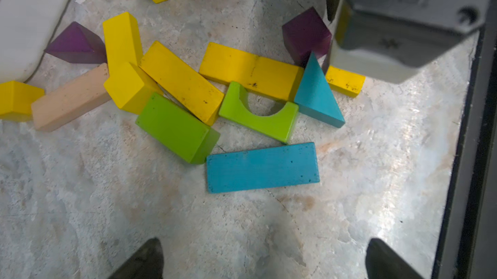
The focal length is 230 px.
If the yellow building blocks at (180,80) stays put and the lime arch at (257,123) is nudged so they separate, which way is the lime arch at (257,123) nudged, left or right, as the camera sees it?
right
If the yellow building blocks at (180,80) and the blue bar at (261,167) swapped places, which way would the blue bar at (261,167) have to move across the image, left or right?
left
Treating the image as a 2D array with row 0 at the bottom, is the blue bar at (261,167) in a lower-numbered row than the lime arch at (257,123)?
yes
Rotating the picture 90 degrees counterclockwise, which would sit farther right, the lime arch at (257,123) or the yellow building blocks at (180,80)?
the lime arch
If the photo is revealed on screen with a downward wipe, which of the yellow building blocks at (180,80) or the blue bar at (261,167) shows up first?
the yellow building blocks
